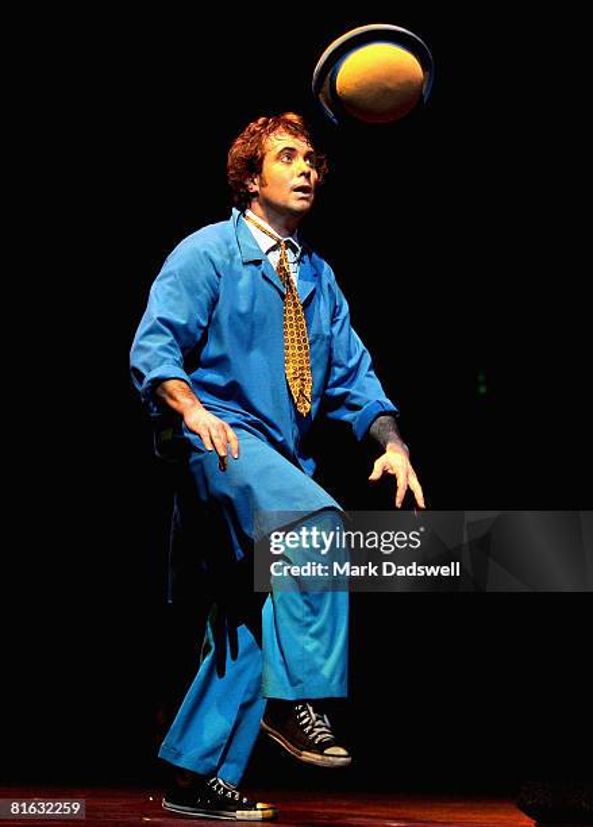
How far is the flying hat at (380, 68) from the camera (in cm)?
593.4
